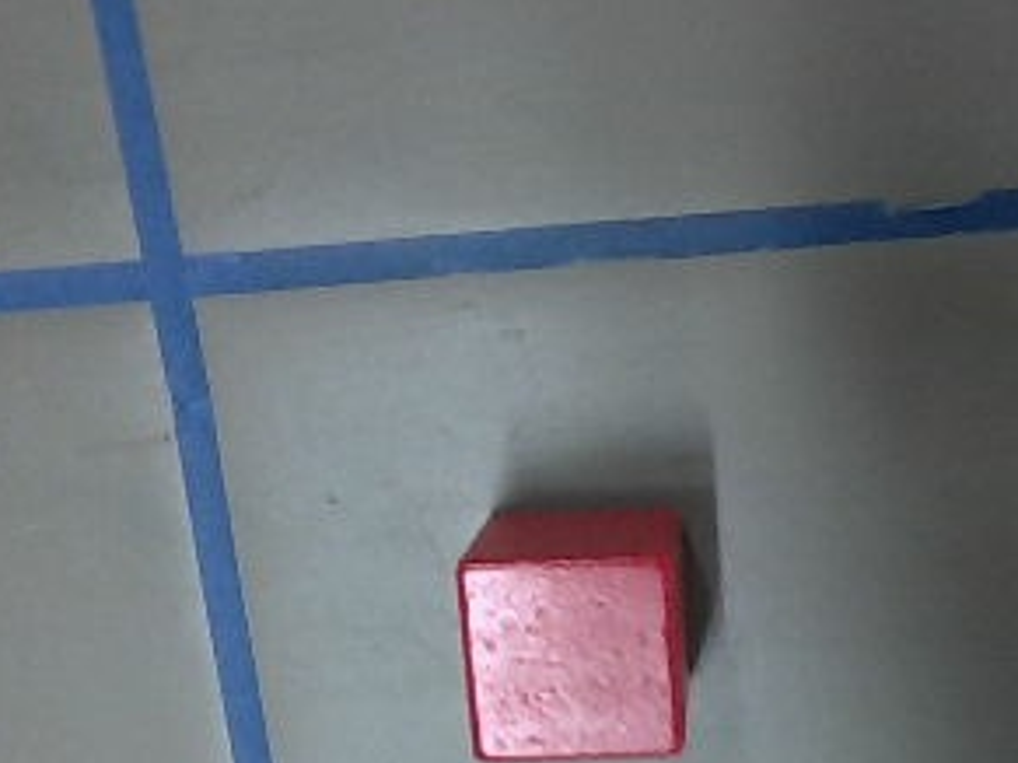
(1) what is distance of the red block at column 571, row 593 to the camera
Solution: 14.4 inches.
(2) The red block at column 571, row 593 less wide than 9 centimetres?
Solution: yes
